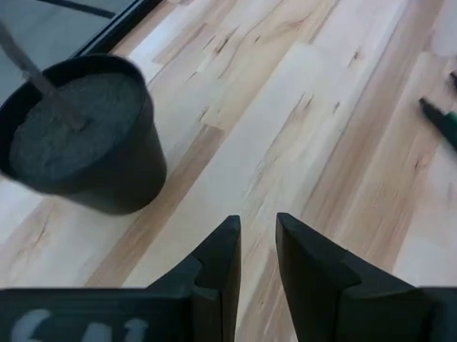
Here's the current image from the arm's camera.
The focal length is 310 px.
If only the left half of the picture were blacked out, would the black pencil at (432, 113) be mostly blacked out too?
no
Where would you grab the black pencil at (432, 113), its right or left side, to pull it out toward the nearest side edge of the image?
right
